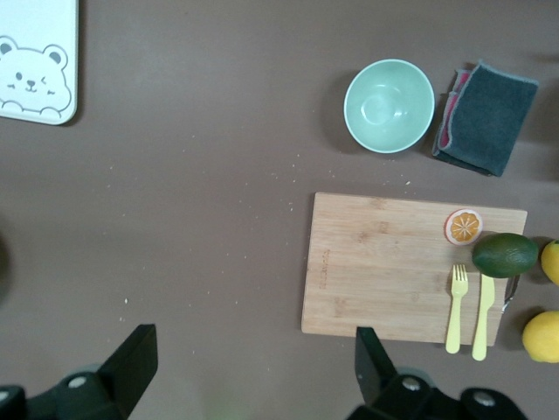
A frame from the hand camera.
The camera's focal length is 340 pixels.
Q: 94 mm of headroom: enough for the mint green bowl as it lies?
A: Yep.
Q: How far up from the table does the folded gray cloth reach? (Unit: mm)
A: 41 mm.
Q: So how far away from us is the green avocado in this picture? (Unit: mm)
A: 468 mm.
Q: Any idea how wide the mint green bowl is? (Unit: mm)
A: 116 mm.
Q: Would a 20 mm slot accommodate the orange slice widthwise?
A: Nope.
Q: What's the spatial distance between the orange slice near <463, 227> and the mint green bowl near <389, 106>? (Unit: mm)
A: 217 mm.
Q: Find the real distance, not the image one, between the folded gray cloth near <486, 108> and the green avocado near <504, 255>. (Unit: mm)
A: 210 mm.
